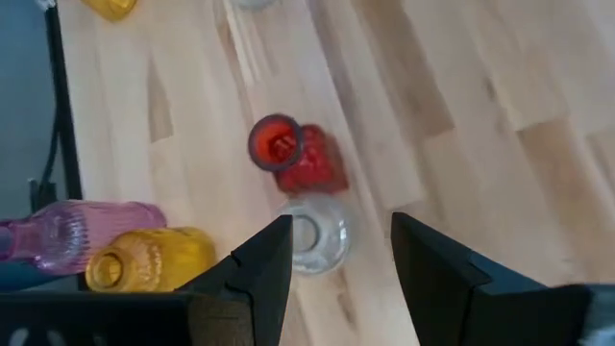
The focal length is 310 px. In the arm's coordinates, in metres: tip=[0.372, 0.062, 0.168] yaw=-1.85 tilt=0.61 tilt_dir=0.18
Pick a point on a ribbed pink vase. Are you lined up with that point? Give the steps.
Ribbed pink vase: at (54, 239)
Spot straight below the gripper: (384, 229)
Gap right in the picture: about -0.238 m
Gap up in the picture: about -0.010 m
Picture right, in the arm's axes = (cos(yaw), sin(yaw)) = (cos(-1.85), sin(-1.85)) = (-0.276, -0.961)
Picture up, in the arm's axes = (-sin(yaw), cos(yaw)) = (0.961, -0.276)
Move = gap right * picture right + gap up * picture up = -0.238 * (-0.276, -0.961) + (-0.010) * (0.961, -0.276) = (0.056, 0.231) m
Target = tip + move = (0.372, 0.062) + (0.056, 0.231) = (0.428, 0.293) m
Length of the move = sqrt(0.056^2 + 0.231^2) = 0.238 m
Lined up (within 0.02 m)? 0.238 >= 0.02, so no
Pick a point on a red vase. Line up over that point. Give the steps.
Red vase: at (293, 149)
Spot straight below the gripper: (384, 229)
Gap right in the picture: about -0.047 m
Gap up in the picture: about 0.049 m
Picture right, in the arm's axes = (cos(yaw), sin(yaw)) = (cos(-1.85), sin(-1.85)) = (-0.276, -0.961)
Picture up, in the arm's axes = (-sin(yaw), cos(yaw)) = (0.961, -0.276)
Move = gap right * picture right + gap up * picture up = -0.047 * (-0.276, -0.961) + 0.049 * (0.961, -0.276) = (0.060, 0.032) m
Target = tip + move = (0.372, 0.062) + (0.060, 0.032) = (0.432, 0.094) m
Length of the move = sqrt(0.060^2 + 0.032^2) = 0.068 m
Already lined up (within 0.02 m)? 0.068 >= 0.02, so no
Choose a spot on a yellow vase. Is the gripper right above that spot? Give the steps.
Yellow vase: at (152, 259)
Spot straight below the gripper: (384, 229)
Gap right in the picture: about -0.175 m
Gap up in the picture: about -0.026 m
Picture right, in the arm's axes = (cos(yaw), sin(yaw)) = (cos(-1.85), sin(-1.85)) = (-0.276, -0.961)
Picture up, in the arm's axes = (-sin(yaw), cos(yaw)) = (0.961, -0.276)
Move = gap right * picture right + gap up * picture up = -0.175 * (-0.276, -0.961) + (-0.026) * (0.961, -0.276) = (0.023, 0.175) m
Target = tip + move = (0.372, 0.062) + (0.023, 0.175) = (0.395, 0.237) m
Length of the move = sqrt(0.023^2 + 0.175^2) = 0.177 m
Lined up (within 0.02 m)? 0.177 >= 0.02, so no
